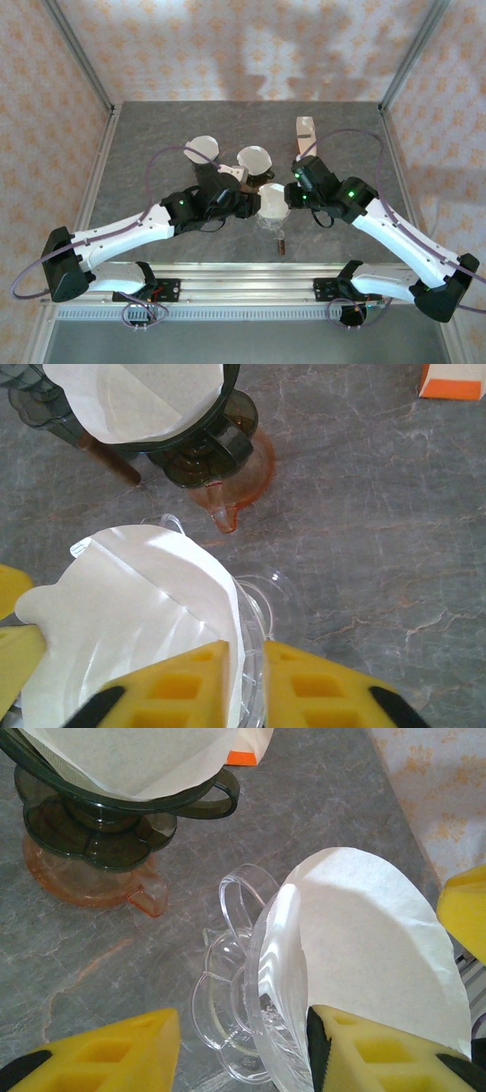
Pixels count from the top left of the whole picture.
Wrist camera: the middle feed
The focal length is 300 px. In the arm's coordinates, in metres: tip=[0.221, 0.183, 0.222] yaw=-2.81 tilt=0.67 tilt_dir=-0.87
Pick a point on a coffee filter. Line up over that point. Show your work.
Coffee filter: pixel (144, 599)
Where the gripper would land: (304, 611)
Gap right in the picture ~ -0.062 m
Gap up in the picture ~ 0.016 m
Picture right, in the arm's axes = (cos(yaw), sin(yaw)) = (cos(-2.81), sin(-2.81)) = (-0.946, -0.326)
Picture up, in the arm's axes = (-sin(yaw), cos(yaw)) = (0.326, -0.946)
Move = gap right * picture right + gap up * picture up = -0.062 * (-0.946, -0.326) + 0.016 * (0.326, -0.946) = (0.064, 0.005) m
Goal = tip + move = (0.221, 0.183) + (0.064, 0.005) = (0.285, 0.188) m
Length of the move = sqrt(0.064**2 + 0.005**2) = 0.064 m
Already lined up (within 0.02 m)? 0.064 >= 0.02, so no
